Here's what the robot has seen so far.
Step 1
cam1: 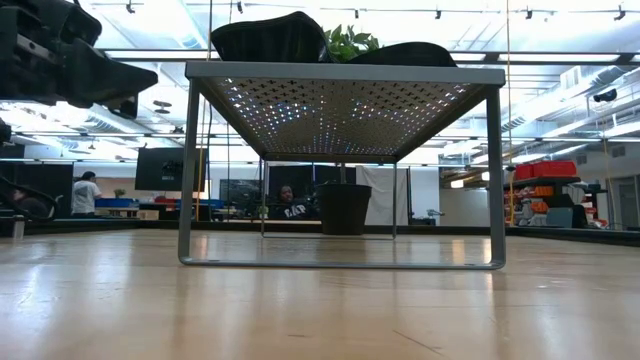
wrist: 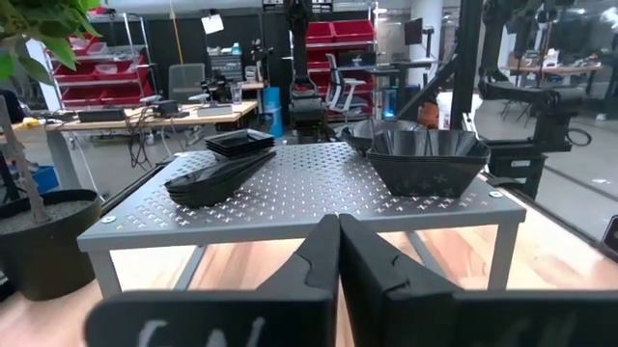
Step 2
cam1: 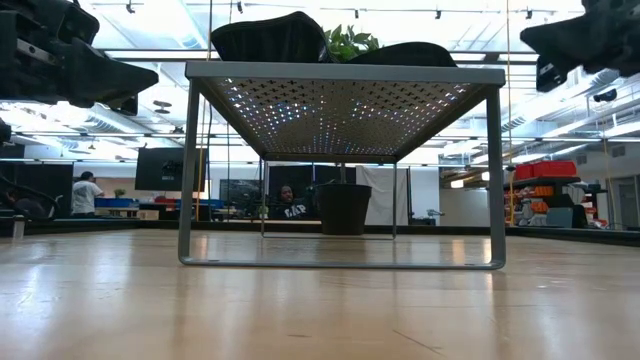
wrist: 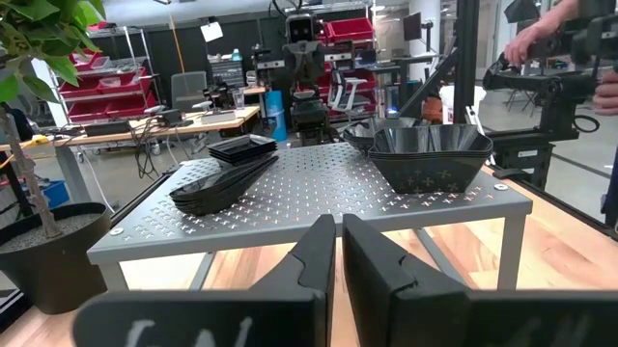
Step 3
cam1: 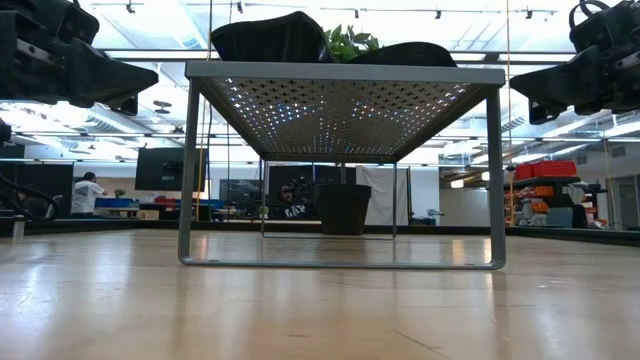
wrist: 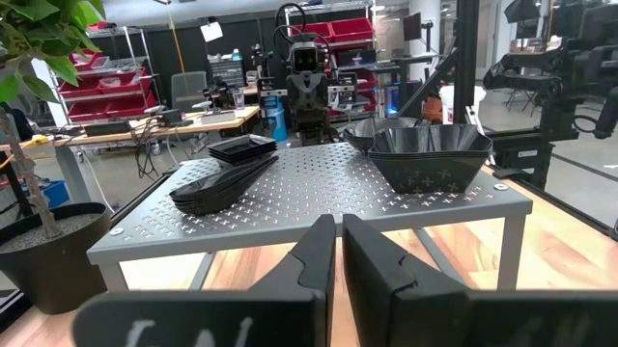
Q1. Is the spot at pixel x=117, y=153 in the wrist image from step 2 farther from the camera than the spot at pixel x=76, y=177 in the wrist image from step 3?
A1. yes

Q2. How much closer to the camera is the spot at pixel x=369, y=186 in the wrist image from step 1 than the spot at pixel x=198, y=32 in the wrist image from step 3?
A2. 4.314 m

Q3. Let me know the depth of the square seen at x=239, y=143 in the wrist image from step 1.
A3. 0.348 m

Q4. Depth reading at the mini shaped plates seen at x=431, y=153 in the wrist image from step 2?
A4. 0.224 m

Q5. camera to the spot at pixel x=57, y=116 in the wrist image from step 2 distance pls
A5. 4.018 m

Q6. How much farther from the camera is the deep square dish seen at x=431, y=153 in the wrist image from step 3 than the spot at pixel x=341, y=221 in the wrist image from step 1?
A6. 0.126 m

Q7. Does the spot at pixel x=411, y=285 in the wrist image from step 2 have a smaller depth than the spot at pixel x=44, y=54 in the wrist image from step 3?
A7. yes

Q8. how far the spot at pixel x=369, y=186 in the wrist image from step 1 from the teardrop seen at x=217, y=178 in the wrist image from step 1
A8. 0.129 m

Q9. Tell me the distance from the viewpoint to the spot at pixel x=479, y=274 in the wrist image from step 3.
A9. 0.355 m

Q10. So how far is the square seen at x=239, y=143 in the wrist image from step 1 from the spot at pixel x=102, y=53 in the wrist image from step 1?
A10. 5.498 m

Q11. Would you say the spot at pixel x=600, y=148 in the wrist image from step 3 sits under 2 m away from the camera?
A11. no

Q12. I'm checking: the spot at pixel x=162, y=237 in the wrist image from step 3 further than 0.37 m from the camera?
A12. no

